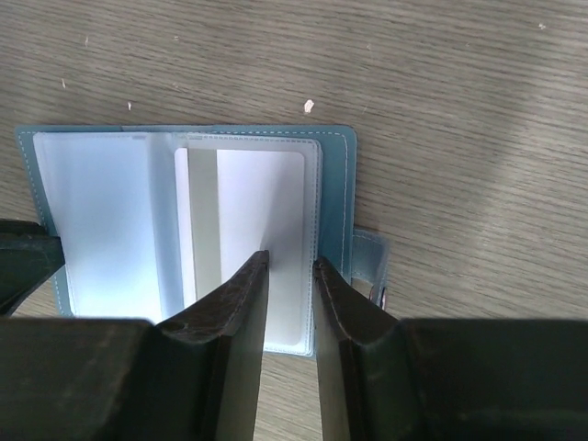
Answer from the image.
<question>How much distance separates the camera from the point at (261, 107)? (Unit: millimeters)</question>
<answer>144 millimeters</answer>
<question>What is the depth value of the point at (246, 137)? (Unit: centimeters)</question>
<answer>14.4 centimeters</answer>
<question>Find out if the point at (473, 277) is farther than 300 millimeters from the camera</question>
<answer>no</answer>
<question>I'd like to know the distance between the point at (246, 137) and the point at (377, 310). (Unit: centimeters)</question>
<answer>8.8 centimeters</answer>
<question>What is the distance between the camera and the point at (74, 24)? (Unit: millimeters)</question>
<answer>153 millimeters</answer>
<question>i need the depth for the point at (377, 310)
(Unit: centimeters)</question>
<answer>8.8 centimeters</answer>
